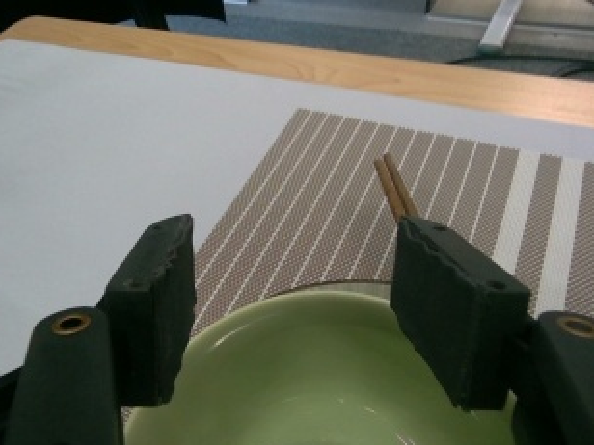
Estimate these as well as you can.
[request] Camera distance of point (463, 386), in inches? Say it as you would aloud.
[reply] three inches
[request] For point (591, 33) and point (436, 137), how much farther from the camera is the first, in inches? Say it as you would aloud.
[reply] forty-five inches
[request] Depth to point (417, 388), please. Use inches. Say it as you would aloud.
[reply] six inches
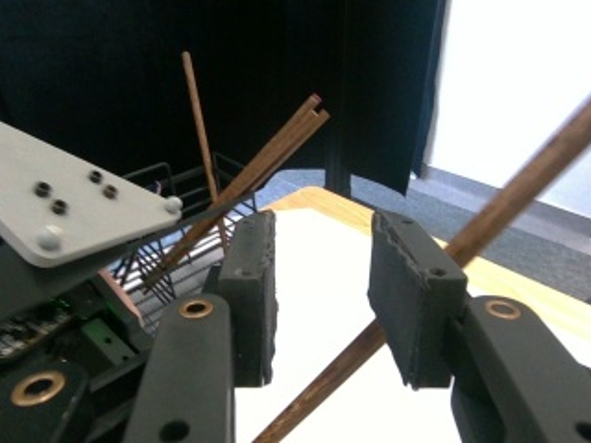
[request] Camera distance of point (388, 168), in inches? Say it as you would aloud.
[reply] sixty inches
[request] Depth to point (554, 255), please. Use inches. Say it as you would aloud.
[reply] fifty-nine inches
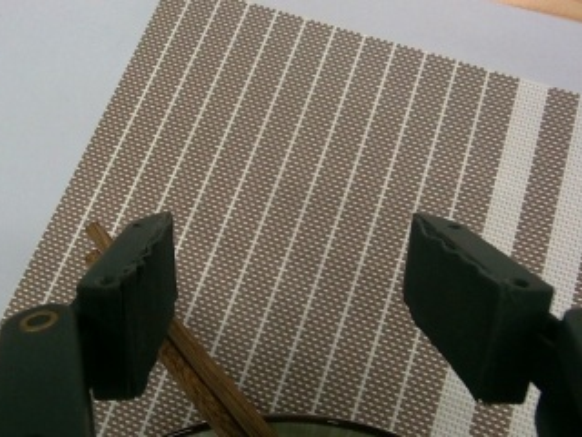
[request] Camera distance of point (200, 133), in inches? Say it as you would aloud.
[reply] six inches
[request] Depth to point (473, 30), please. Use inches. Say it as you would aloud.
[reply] seven inches
